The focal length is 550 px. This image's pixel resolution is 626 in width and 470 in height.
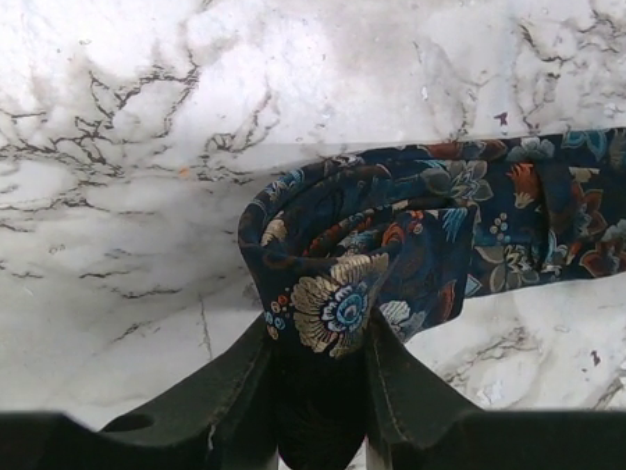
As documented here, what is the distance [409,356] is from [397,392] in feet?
0.062

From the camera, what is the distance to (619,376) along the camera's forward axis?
27.6 cm

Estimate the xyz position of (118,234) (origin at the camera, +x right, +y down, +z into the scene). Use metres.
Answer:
(-0.059, 0.000, 0.170)

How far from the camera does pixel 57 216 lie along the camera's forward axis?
16.2cm

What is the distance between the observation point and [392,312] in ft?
0.499

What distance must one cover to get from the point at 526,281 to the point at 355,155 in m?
0.103

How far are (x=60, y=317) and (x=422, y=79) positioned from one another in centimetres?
14.5

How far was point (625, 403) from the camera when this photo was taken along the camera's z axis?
28.3 cm

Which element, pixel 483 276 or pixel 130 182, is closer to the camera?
pixel 130 182

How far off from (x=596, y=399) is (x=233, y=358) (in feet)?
0.790

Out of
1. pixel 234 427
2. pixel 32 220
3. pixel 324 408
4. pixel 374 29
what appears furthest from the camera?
pixel 374 29

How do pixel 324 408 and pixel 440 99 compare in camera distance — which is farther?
pixel 440 99

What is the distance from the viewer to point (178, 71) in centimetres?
16.7

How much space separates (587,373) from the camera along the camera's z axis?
0.871 feet

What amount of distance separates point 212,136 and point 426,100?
0.080 metres

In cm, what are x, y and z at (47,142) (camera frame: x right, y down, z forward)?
(-7.4, -2.6, 15.8)

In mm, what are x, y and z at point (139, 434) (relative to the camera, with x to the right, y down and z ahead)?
(-21, 25, 68)

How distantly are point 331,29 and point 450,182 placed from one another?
0.215ft

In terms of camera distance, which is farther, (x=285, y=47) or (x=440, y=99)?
(x=440, y=99)

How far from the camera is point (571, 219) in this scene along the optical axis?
224mm

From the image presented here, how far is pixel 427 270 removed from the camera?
6.34 inches

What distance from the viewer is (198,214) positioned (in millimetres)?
177

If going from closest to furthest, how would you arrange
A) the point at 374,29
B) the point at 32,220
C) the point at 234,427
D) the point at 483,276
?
the point at 234,427 < the point at 32,220 < the point at 374,29 < the point at 483,276
